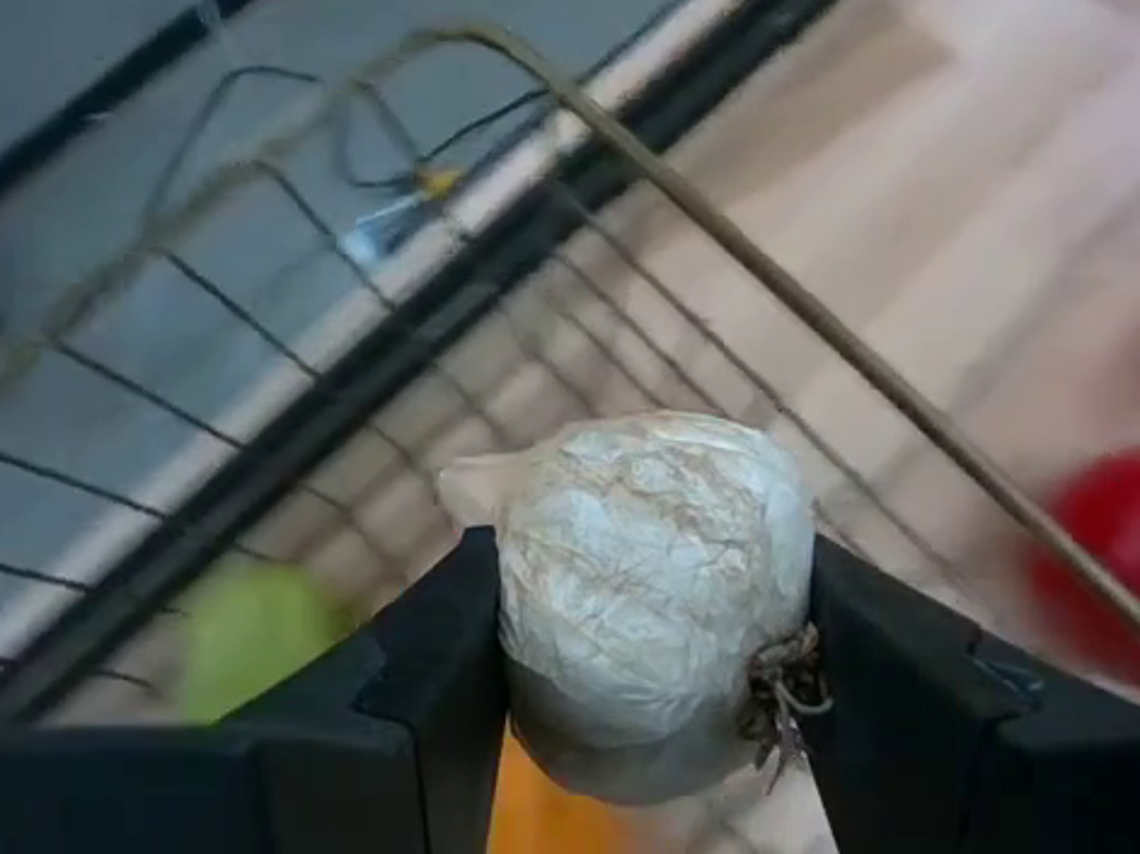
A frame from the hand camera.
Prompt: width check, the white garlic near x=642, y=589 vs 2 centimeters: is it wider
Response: yes

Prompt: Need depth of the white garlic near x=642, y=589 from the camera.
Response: 0.080 meters

